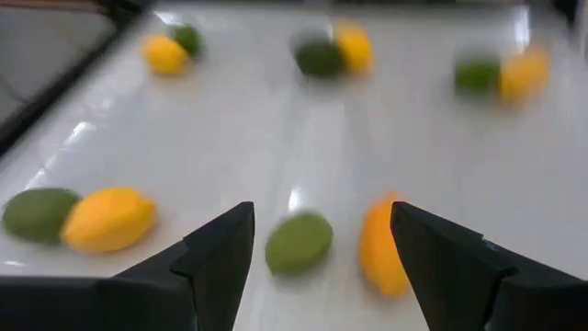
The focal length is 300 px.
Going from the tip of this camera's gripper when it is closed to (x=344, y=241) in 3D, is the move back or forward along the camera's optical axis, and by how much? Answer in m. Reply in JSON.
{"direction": "forward", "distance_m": 0.154}

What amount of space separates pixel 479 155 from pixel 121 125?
419 mm

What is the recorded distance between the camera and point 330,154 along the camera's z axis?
32.9cm

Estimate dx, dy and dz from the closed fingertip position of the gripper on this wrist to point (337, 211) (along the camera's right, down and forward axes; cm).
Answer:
(2.9, 2.1, 17.4)

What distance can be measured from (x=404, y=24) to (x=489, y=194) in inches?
14.02

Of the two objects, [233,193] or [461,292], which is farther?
[233,193]

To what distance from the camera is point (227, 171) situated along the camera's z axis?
0.317 m

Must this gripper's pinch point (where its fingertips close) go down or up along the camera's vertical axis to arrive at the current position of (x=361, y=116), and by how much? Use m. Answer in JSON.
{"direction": "up", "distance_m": 0.083}

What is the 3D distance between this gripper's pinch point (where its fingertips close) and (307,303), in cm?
14.9

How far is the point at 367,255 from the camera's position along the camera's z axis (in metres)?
0.216

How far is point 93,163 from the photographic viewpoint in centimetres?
32.9

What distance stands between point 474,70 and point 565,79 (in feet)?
0.516

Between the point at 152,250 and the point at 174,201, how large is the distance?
5.1 cm

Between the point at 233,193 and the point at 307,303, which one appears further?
the point at 233,193

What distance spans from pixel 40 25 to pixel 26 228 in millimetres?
2847

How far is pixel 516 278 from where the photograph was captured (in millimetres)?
57

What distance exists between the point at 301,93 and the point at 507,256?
357 mm

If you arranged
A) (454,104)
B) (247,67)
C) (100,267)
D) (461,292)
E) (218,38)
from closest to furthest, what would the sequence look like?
(461,292) < (100,267) < (454,104) < (247,67) < (218,38)

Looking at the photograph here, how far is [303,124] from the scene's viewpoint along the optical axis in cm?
35.9

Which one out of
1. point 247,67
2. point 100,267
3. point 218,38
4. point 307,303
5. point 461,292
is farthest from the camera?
point 218,38

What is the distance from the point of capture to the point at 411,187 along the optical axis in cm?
29.8

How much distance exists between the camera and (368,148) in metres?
0.333

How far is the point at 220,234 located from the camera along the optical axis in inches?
3.05

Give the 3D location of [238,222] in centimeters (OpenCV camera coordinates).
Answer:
(-1.7, 1.6, 8.7)

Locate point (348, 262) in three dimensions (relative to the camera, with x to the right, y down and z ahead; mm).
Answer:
(44, 79, 251)

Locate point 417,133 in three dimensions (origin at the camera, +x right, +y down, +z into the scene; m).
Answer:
(0.141, -0.040, 0.345)

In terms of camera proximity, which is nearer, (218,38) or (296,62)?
(296,62)
